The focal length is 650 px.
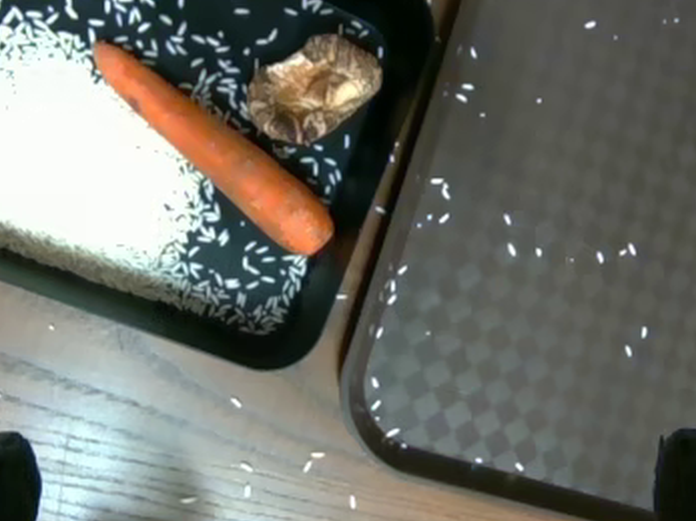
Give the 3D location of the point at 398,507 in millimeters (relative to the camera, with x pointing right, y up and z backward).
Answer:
(26, -128, -342)

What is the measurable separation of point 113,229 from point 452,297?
170 millimetres

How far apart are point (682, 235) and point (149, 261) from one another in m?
0.29

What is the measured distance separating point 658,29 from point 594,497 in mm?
265

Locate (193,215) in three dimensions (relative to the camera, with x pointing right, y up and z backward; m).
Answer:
(-0.073, 0.022, -0.309)

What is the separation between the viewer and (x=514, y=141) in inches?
13.52

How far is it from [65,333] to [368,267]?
0.482 feet

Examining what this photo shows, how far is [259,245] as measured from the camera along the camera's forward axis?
0.32m

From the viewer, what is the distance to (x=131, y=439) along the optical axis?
31.1 centimetres

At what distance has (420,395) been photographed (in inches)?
13.32

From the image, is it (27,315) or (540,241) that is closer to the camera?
(27,315)

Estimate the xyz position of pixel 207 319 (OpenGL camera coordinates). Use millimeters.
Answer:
(-67, -28, -313)

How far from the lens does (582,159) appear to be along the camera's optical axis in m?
0.35

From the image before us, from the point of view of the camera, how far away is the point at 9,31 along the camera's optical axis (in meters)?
0.29

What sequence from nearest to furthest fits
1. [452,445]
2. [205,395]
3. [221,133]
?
[221,133] < [205,395] < [452,445]

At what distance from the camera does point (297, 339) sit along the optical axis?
310mm

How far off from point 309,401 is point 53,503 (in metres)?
0.13

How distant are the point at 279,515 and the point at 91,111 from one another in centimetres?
21.6

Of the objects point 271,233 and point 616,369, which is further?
point 616,369

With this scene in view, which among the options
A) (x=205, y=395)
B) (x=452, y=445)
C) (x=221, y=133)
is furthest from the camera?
(x=452, y=445)

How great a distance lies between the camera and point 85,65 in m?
0.29

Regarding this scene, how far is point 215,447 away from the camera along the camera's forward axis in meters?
0.32
